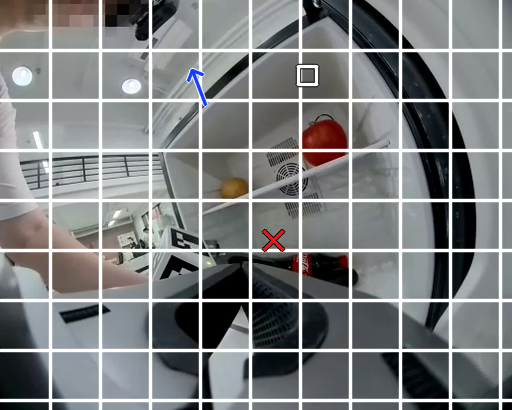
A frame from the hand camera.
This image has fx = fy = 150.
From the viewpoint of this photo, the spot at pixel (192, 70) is 2.74 m away.
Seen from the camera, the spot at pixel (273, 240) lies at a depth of 0.44 m.
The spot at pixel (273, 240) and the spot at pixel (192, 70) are 4.53 m apart.
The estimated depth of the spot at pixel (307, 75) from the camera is 0.19 m.
